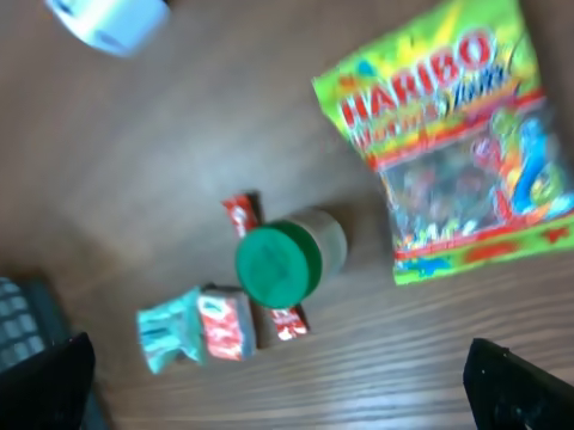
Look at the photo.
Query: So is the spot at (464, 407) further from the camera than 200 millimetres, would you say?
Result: Yes
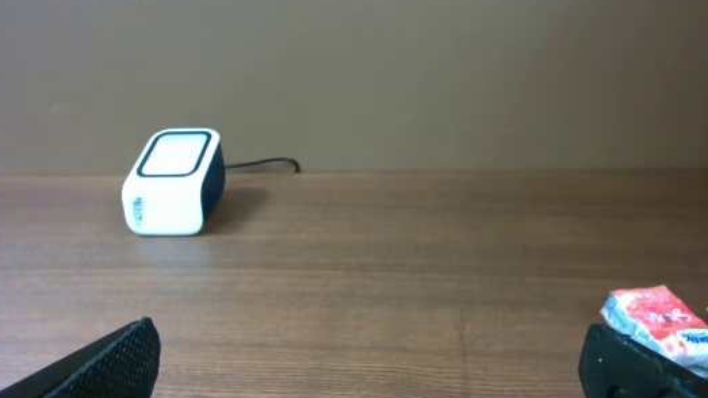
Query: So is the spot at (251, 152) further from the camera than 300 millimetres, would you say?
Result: Yes
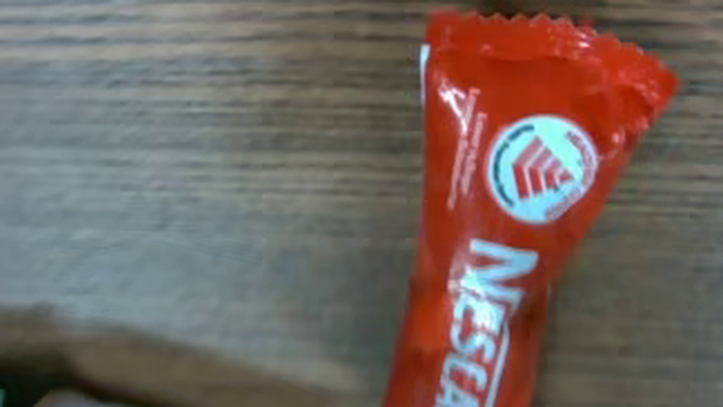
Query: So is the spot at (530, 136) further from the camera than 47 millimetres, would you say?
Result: Yes
